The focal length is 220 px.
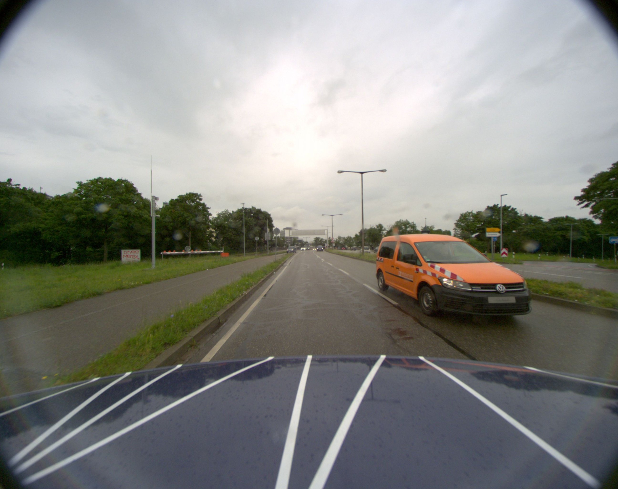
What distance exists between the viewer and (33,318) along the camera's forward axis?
4746mm

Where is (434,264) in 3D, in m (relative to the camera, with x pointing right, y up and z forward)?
(3.53, -0.49, 6.17)

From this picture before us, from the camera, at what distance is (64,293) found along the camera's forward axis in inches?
276

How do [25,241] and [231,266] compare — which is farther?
[25,241]

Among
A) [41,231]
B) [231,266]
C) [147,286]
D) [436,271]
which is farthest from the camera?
[41,231]

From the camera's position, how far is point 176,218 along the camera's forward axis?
3501 cm

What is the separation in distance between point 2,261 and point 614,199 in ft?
233

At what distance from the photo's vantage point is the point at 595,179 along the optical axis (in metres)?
24.2

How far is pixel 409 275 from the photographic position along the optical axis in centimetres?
573

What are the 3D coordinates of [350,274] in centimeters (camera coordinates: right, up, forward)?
(223, -155, 1218)

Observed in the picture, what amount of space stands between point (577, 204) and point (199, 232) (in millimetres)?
57071

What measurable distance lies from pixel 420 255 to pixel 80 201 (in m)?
41.8

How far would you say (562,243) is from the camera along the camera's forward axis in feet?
259

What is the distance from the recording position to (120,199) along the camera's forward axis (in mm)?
30489

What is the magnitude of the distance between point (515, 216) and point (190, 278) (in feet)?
250

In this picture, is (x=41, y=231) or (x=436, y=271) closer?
(x=436, y=271)

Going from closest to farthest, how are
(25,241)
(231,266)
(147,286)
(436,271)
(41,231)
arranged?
(436,271)
(147,286)
(231,266)
(41,231)
(25,241)

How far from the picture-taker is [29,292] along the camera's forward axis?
7.80 meters

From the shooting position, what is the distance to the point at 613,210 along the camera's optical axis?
2424cm

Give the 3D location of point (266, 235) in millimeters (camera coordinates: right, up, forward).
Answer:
(-10066, 2625, 50280)

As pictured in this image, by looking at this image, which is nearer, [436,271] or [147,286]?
[436,271]

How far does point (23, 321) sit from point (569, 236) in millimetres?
124691

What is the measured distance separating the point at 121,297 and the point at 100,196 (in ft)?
106
